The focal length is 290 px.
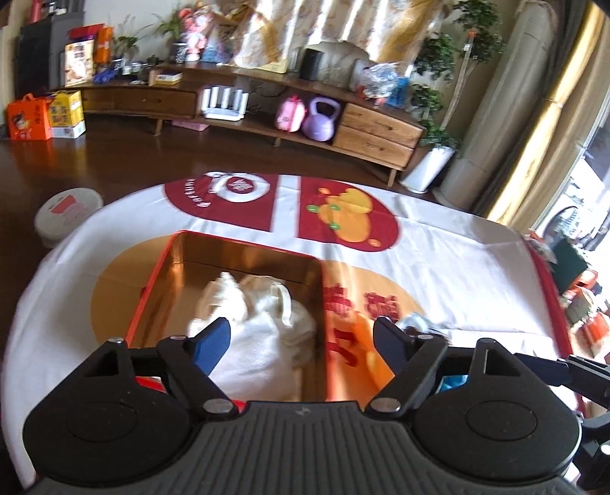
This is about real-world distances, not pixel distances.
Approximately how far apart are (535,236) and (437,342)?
2.790 ft

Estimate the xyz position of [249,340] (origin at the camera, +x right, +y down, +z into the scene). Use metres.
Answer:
(-0.049, 0.081, 0.255)

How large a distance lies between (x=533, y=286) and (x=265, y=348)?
649mm

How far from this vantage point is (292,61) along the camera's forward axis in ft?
4.908

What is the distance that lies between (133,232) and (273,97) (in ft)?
5.403

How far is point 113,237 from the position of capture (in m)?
0.346

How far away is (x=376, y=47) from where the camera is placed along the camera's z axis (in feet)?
4.370

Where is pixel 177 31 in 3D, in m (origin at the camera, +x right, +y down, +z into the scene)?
(-0.767, -1.375, 1.234)

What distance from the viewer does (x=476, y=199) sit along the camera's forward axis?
5.682ft

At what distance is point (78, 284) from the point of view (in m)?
0.276

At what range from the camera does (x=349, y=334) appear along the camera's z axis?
33.9 centimetres

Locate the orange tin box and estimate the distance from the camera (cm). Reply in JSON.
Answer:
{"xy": [244, 244], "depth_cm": 32.5}

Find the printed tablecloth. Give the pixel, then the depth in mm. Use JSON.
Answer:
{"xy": [458, 267], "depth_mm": 519}

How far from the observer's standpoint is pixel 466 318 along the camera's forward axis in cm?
41.9

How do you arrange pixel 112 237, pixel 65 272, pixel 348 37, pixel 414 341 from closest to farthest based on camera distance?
1. pixel 414 341
2. pixel 65 272
3. pixel 112 237
4. pixel 348 37

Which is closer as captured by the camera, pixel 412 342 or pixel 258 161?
pixel 412 342

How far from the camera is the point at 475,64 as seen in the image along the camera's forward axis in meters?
1.274

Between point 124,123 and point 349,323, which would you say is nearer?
point 349,323

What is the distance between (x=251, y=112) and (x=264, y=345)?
5.818ft
